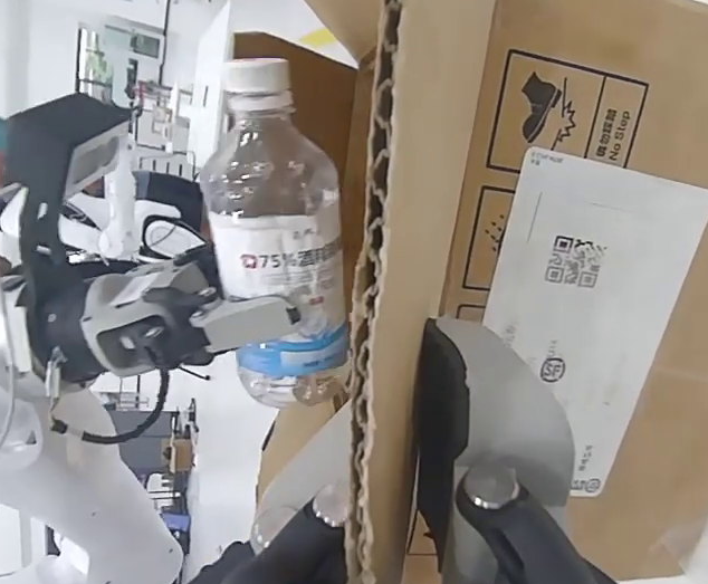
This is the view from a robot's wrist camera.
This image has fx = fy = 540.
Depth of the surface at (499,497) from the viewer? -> Close to 0.081 m.
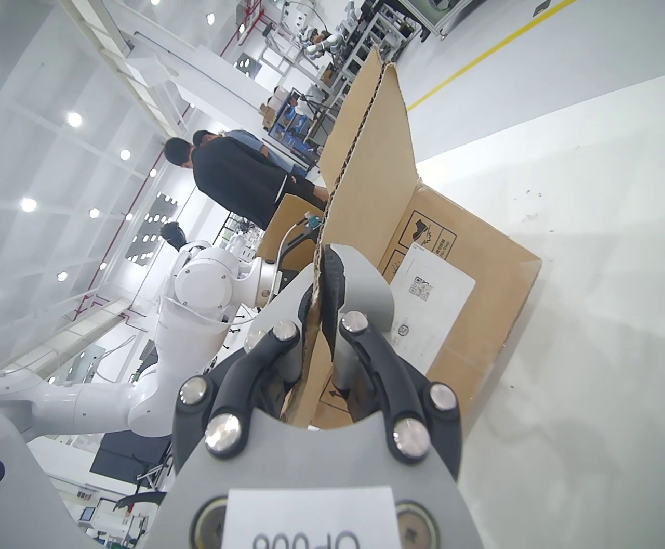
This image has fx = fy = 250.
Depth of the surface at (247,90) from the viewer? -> Close to 4.282 m.
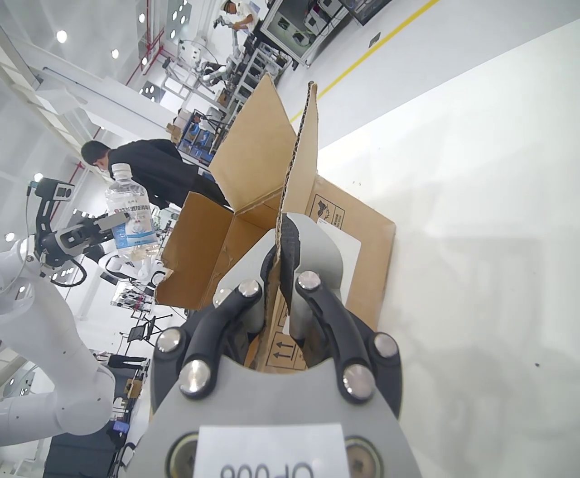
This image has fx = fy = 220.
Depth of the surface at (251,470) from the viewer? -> Close to 0.042 m.
